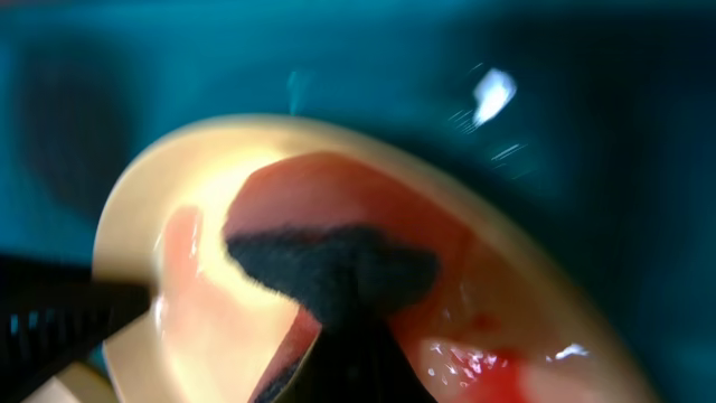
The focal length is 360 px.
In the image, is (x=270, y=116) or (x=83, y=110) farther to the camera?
(x=83, y=110)

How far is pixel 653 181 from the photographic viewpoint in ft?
0.236

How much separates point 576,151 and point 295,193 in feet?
0.240

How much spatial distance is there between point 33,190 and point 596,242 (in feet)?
0.823

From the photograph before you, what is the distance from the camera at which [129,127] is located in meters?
0.140

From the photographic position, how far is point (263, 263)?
0.120 meters

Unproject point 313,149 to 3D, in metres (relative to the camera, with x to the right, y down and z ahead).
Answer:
(-0.012, -0.014, 0.105)

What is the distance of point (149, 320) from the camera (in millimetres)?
153

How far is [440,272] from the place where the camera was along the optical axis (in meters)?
0.097

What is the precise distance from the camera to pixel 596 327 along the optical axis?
86mm

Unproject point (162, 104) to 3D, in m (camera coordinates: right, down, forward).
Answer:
(-0.068, -0.034, 0.128)

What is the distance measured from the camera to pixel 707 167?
0.221 feet

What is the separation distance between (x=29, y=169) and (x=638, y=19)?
0.252 meters

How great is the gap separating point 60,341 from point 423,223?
0.132 meters

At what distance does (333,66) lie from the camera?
96 mm

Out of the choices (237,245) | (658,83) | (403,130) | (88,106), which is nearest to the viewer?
(658,83)

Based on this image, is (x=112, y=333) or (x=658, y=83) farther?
(x=112, y=333)

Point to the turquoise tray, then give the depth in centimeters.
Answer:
(610, 224), 7.8 centimeters

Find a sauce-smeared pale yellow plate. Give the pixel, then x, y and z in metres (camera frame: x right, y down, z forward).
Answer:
(141, 228), at (-0.081, 0.011, 0.136)
